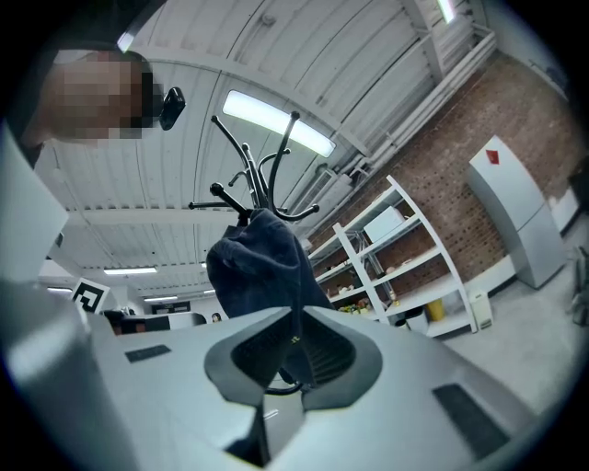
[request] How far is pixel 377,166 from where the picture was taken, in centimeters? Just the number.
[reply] 188.0
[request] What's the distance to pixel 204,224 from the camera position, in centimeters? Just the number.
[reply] 223.8
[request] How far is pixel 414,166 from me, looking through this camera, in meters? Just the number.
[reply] 1.564
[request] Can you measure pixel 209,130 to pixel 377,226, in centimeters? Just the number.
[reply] 218.1
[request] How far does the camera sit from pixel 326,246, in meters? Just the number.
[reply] 2.185
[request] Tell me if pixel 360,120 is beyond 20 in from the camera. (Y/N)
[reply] Y
